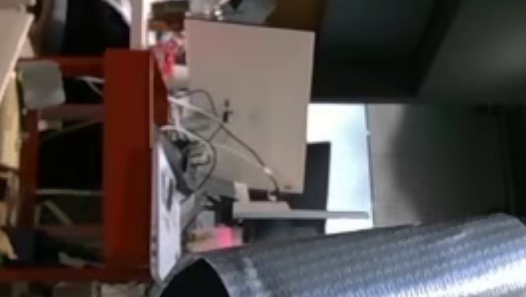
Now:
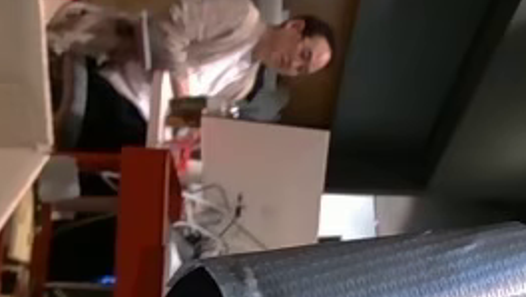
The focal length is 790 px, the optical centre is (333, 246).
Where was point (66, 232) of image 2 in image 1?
[53, 139]
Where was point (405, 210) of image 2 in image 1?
[396, 118]
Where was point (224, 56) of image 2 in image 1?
out of view
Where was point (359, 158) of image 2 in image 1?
[347, 65]
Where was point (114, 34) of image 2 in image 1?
out of view
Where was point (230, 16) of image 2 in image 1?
out of view
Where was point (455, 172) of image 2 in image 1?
[445, 77]
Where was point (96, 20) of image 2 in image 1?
out of view
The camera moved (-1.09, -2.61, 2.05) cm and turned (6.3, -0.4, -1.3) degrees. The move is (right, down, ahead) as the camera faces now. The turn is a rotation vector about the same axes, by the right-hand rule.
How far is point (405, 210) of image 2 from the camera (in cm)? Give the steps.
In image 1: (396, 118)
Lens distortion: small
Without the rotation = (396, 118) rotated by (-6.3, 0.4, 1.3) degrees = (403, 207)
Disparity in y = 207 - 210 = -3 px, too small to triangulate
Depth ≈ 587.9 cm
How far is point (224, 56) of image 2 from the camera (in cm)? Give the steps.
In image 1: out of view, so can't triangulate
Depth ≈ 244.5 cm
